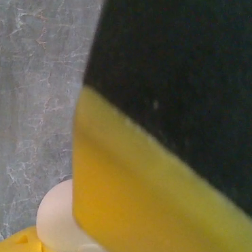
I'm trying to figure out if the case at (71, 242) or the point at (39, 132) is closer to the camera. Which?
The case at (71, 242)

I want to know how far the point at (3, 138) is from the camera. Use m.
0.242 meters

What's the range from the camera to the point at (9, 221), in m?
0.223 meters

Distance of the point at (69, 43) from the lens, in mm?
291 millimeters

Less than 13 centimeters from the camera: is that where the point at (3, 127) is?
No

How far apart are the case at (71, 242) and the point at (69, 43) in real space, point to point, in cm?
25.6 centimeters

